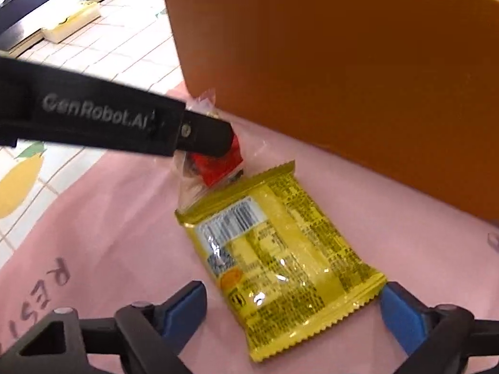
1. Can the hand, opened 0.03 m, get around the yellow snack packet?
nope
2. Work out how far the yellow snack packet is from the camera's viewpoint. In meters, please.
0.139 m
